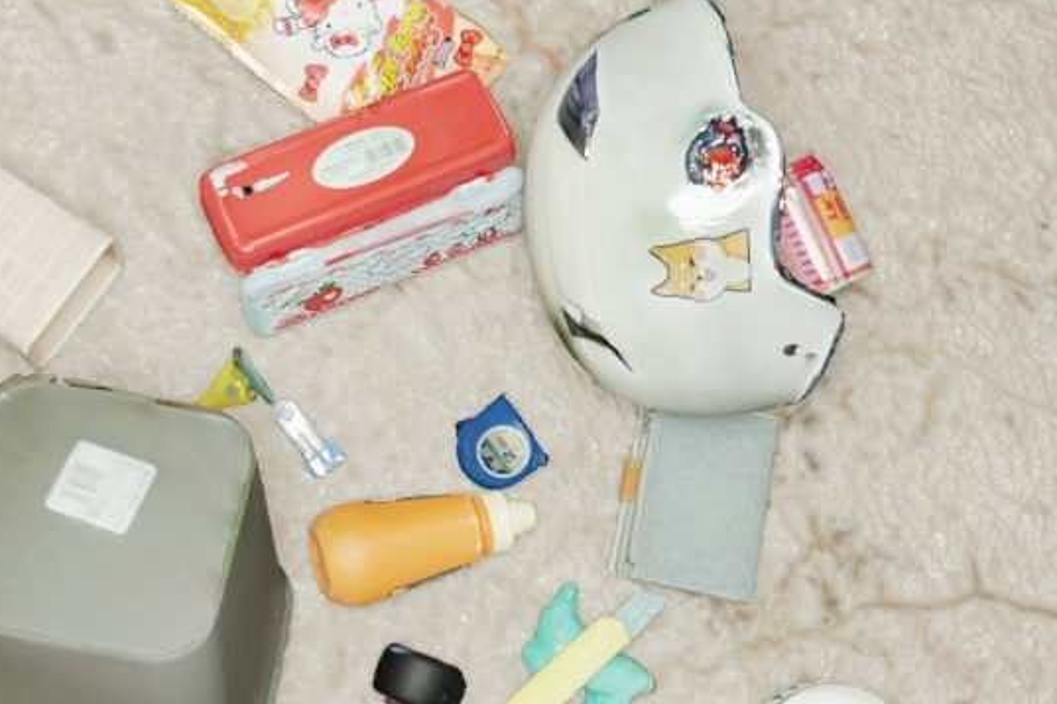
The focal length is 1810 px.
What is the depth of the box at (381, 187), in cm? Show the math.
Edge pixels: (223, 253), (514, 138)
True span: about 20.4 cm
Apparent span = sqrt((514 - 223)^2 + (253 - 138)^2) = 313 px
Depth = focal length * true span / apparent span = 1810 * 20.4 / 313 = 118.0 cm
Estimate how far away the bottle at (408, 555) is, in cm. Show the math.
Edge pixels: (313, 574), (530, 502)
True span: about 14.9 cm
Apparent span = sqrt((530 - 313)^2 + (574 - 502)^2) = 229 px
Depth = focal length * true span / apparent span = 1810 * 14.9 / 229 = 117.8 cm
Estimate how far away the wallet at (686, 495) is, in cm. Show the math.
Edge pixels: (714, 415), (687, 591)
True span: about 12.0 cm
Apparent span = sqrt((714 - 687)^2 + (591 - 415)^2) = 178 px
Depth = focal length * true span / apparent span = 1810 * 12.0 / 178 = 122.0 cm
